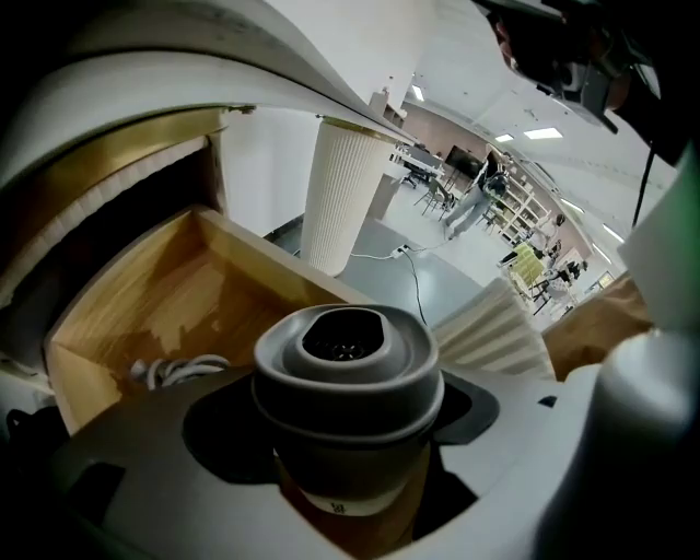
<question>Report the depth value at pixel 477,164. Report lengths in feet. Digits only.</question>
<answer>12</answer>
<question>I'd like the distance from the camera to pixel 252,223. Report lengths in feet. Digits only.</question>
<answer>2</answer>
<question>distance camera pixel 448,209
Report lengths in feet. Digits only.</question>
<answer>11</answer>
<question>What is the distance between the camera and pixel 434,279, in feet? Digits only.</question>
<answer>4</answer>
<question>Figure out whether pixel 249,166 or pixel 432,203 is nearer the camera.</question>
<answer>pixel 249,166</answer>
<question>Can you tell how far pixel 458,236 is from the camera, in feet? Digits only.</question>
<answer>8</answer>
